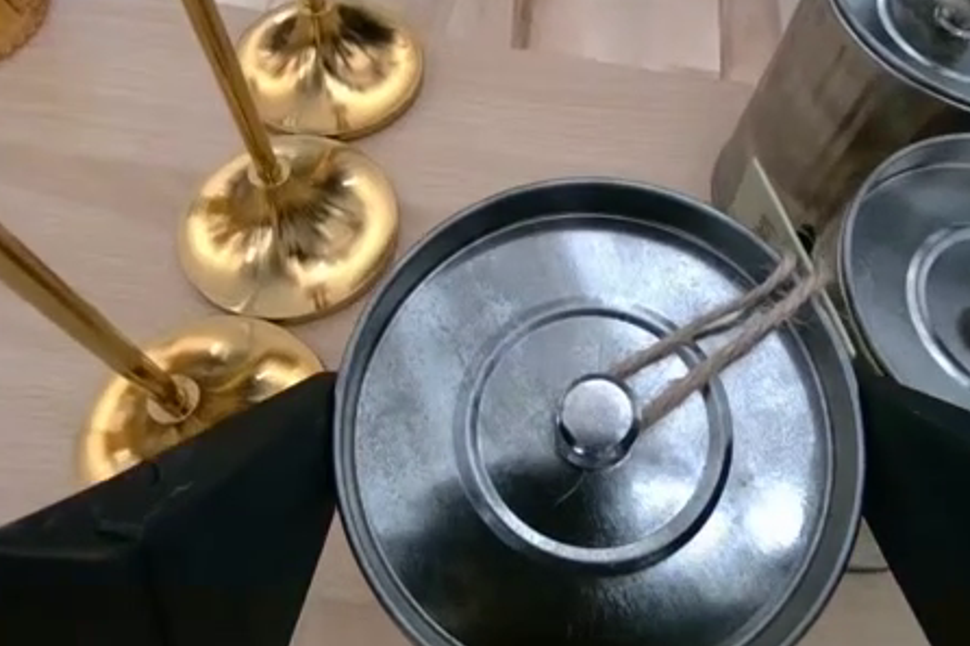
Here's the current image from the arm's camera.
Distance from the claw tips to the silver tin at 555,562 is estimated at 2.5 cm.
